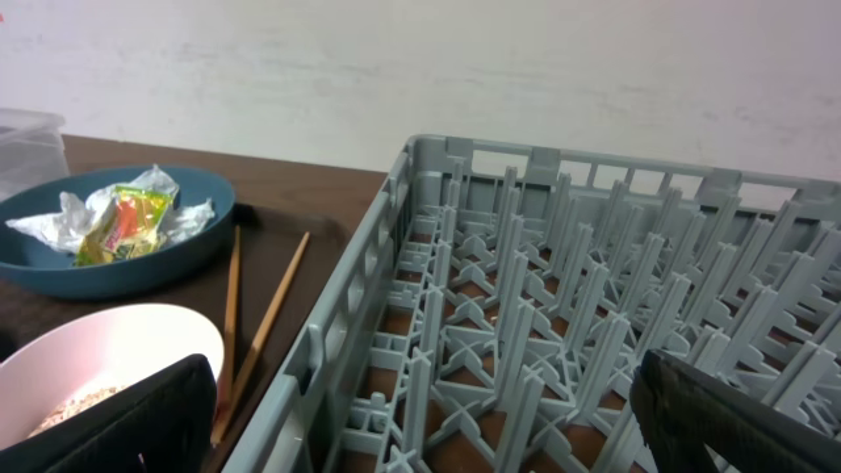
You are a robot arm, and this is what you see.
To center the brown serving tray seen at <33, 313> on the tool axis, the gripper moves 30.3 centimeters left and 12.3 centimeters down.
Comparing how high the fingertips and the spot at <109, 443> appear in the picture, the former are higher.
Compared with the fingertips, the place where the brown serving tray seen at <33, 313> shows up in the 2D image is higher.
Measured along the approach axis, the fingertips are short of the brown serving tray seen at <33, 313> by 20.3 centimeters.
